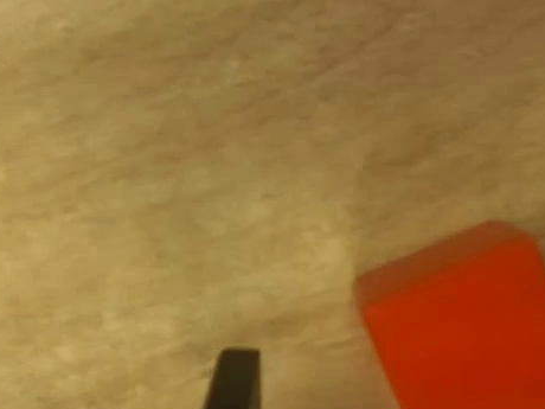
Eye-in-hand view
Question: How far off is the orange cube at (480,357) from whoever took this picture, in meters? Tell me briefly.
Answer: About 0.146 m from the camera.

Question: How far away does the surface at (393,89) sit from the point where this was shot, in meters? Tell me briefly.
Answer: Depth: 0.172 m.

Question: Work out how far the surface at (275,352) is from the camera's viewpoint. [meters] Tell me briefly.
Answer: I'd say 0.176 m.

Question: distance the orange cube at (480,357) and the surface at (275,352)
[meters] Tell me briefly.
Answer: roughly 0.047 m

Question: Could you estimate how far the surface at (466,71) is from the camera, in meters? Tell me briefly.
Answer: Depth: 0.171 m.

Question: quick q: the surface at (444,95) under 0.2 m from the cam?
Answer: yes

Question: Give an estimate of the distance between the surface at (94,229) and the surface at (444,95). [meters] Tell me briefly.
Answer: 0.074 m

